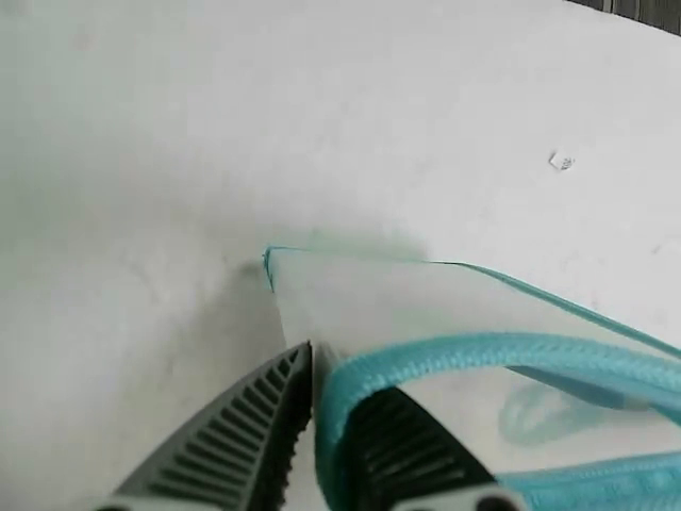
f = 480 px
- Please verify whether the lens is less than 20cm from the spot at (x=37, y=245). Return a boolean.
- False
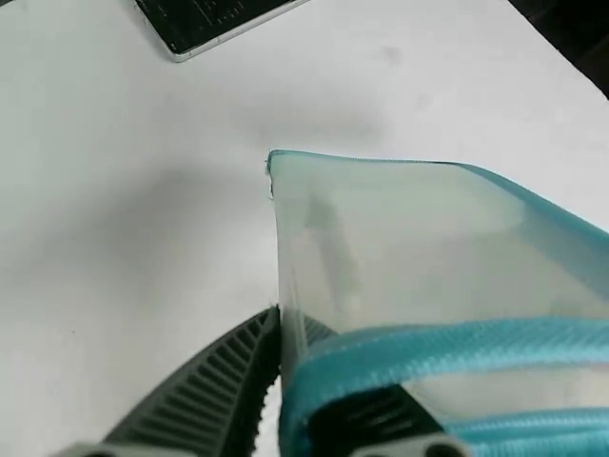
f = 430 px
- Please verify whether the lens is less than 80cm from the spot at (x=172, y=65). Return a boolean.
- True
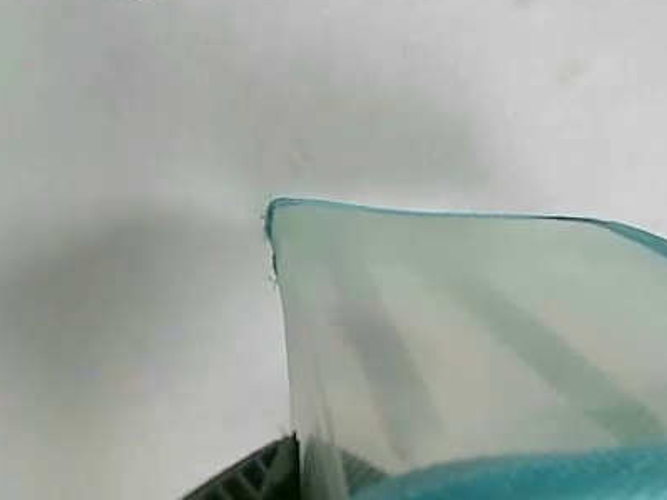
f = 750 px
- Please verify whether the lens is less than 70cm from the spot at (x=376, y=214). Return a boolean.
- True
